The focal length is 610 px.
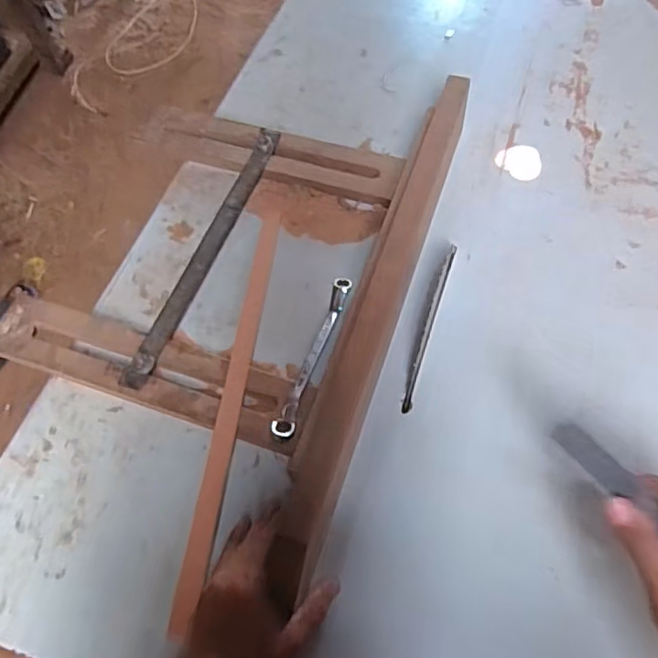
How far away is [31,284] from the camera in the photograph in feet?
5.703

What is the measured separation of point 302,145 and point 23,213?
1331mm

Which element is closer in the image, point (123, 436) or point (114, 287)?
point (123, 436)

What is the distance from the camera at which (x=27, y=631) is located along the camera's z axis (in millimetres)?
580

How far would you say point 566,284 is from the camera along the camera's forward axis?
728 millimetres

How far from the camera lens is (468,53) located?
905mm

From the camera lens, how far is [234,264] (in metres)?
0.755

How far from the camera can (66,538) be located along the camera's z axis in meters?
0.624

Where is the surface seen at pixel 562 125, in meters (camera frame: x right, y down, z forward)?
(0.330, -0.289, 0.840)

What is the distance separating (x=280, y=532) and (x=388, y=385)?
0.695 ft

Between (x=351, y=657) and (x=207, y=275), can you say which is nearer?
(x=351, y=657)

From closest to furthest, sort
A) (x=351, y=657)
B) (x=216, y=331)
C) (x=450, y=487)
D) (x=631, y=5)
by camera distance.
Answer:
(x=351, y=657) < (x=450, y=487) < (x=216, y=331) < (x=631, y=5)

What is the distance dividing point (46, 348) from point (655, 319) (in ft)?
2.296

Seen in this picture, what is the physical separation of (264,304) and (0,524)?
13.97 inches

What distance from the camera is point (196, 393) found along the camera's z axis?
66.8 cm

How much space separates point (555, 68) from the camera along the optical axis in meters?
0.885

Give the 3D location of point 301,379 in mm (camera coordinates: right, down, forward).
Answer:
(-29, 52, 657)

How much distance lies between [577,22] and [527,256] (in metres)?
0.459

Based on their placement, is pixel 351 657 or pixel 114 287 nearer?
pixel 351 657

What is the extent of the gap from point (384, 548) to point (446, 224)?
1.316 ft

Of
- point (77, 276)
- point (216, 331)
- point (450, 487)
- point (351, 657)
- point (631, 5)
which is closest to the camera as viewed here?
point (351, 657)

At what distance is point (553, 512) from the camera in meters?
0.594

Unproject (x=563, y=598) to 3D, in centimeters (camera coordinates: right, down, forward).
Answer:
(21.1, 24.1, 56.0)
